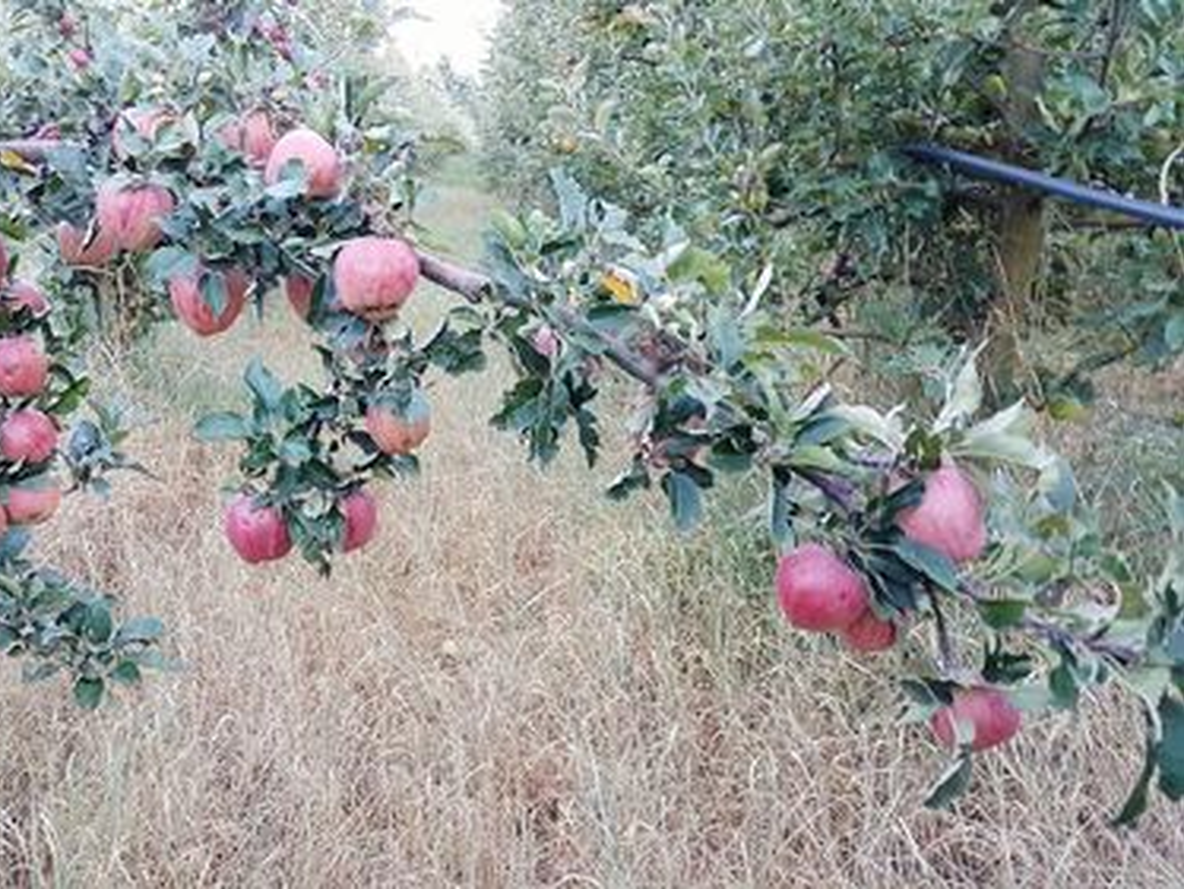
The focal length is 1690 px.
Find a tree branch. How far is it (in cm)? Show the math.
Location: (555, 317)
Opposite edges: (419, 261), (694, 362)
Apparent size = sqrt((694 - 419)^2 + (362 - 261)^2) = 293 px
Physical size ≈ 24.8 cm
Depth = focal length * physical size / apparent size = 1690 * 24.8 / 293 = 143.0 cm
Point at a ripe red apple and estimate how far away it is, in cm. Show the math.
Location: (979, 716)
Opposite edges: (929, 722), (1020, 713)
Apparent size = sqrt((1020 - 929)^2 + (722 - 713)^2) = 91 px
Physical size ≈ 7.1 cm
Depth = focal length * physical size / apparent size = 1690 * 7.1 / 91 = 131.9 cm
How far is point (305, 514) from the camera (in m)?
1.64
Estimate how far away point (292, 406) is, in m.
1.63
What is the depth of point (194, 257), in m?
1.48
